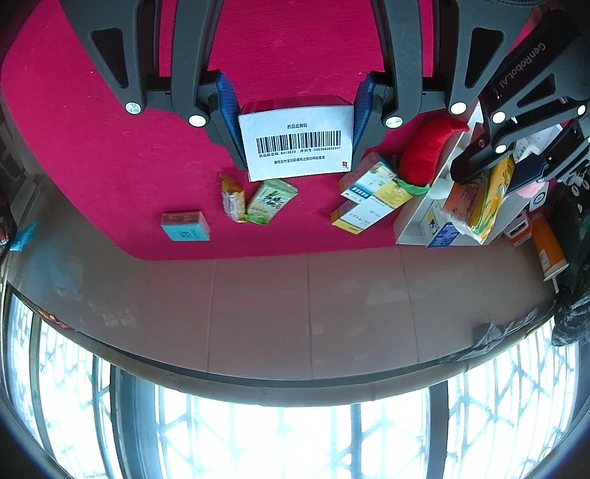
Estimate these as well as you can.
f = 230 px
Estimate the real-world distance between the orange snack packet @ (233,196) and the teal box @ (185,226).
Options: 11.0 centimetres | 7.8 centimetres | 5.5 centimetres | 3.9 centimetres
11.0 centimetres

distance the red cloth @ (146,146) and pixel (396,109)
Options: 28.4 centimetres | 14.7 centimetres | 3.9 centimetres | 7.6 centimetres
28.4 centimetres

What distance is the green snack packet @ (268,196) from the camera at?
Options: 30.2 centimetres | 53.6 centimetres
30.2 centimetres

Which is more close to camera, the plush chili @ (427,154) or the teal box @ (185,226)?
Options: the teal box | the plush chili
the plush chili

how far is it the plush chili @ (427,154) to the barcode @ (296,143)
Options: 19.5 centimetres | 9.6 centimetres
19.5 centimetres

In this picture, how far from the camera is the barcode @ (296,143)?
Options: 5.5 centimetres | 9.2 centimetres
9.2 centimetres

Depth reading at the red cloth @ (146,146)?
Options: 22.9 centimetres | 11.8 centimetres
22.9 centimetres

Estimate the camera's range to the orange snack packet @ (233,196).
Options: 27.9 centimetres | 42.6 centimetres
27.9 centimetres

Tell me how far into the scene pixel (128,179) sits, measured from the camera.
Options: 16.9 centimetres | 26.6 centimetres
26.6 centimetres

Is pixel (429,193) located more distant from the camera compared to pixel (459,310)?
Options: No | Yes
No

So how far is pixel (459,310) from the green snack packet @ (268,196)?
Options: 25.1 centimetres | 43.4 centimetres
43.4 centimetres

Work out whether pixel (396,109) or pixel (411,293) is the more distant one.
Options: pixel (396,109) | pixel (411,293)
pixel (411,293)

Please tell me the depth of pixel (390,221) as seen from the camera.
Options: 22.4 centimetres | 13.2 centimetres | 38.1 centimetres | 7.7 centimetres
38.1 centimetres

